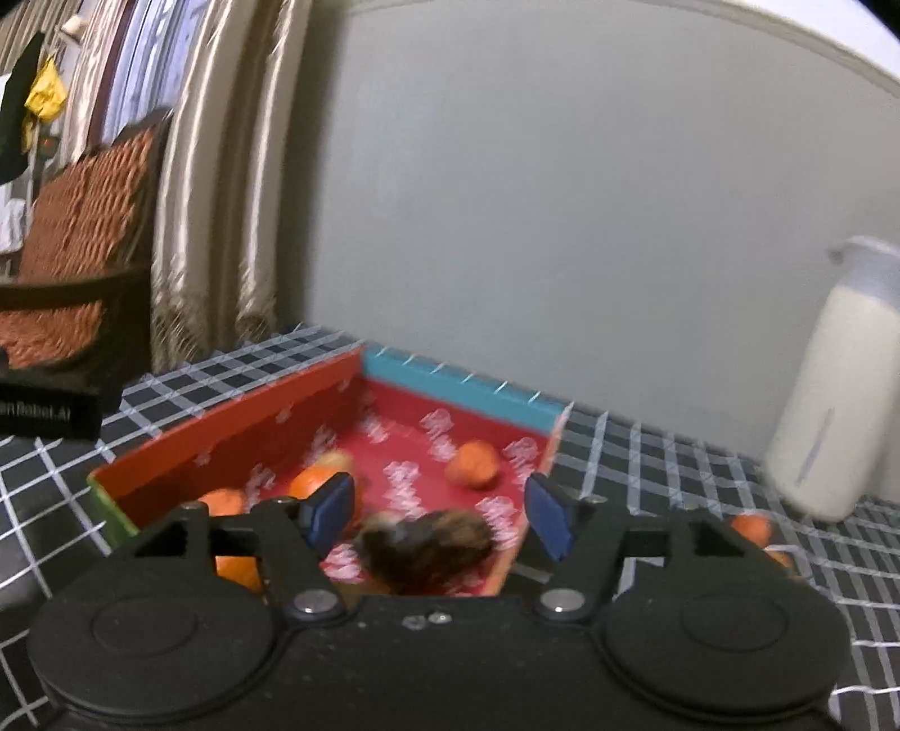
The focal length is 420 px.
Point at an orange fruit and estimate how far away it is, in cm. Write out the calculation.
Pixel: (476, 463)
Edges: (453, 457), (498, 471)
Size in the image = sqrt((498 - 453)^2 + (471 - 457)^2) = 47 px
Physical size ≈ 3.2 cm
Distance = focal length * physical size / size in the image = 420 * 3.2 / 47 = 28.6 cm
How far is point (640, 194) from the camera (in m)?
0.389
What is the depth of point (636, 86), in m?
0.350
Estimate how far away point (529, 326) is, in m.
0.486
